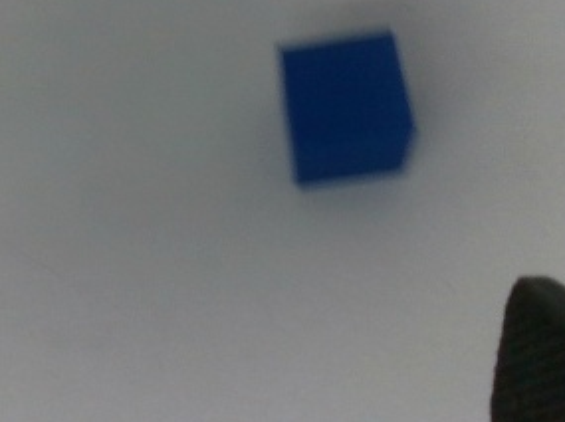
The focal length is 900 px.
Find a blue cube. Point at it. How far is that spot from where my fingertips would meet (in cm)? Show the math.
Where the fingertips would meet: at (224, 343), depth ~ 11.9 cm
Blue cube: at (347, 109), depth ~ 35.6 cm
Forward = object depth - fingertip depth = 35.6 - 11.9 = 23.7 cm
Right of the fingertips ~ 6.2 cm
Down from the fingertips ~ -3.0 cm
Straight-line distance = sqrt(forward**2 + right**2 + down**2) = sqrt(23.7**2 + 6.2**2 + (-3.0)**2) = 24.7 cm
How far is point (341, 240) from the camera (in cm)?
39.7
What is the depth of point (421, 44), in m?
0.43
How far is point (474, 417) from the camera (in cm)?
36.5
